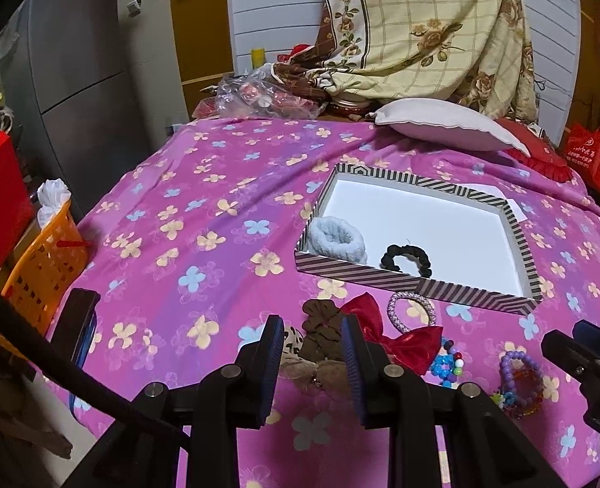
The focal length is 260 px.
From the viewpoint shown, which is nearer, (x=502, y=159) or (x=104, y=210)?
(x=104, y=210)

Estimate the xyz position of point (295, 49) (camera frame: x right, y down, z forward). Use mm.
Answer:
(-34, -880, 923)

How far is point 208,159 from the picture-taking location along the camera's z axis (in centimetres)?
58.3

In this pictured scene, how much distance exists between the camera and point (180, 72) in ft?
3.575

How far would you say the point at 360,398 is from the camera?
0.224 ft

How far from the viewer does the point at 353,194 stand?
435 mm

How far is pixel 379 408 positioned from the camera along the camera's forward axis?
62mm

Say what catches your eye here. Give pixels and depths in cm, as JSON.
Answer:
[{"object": "bed", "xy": [213, 210], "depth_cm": 40.9}, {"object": "brown scrunchie", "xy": [324, 331], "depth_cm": 22.8}, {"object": "box", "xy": [414, 287], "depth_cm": 27.2}]

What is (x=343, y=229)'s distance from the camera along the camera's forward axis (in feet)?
1.000

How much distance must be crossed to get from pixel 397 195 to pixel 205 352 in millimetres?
386

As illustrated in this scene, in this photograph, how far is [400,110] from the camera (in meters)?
0.517

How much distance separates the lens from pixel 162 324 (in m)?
0.277

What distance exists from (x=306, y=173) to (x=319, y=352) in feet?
1.171

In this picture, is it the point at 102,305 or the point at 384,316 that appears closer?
the point at 384,316

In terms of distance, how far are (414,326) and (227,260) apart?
0.836 ft

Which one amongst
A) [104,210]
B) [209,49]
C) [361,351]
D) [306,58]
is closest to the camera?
[361,351]

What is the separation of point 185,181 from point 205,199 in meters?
0.114

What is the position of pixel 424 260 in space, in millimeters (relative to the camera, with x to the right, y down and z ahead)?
(157, 19, 297)
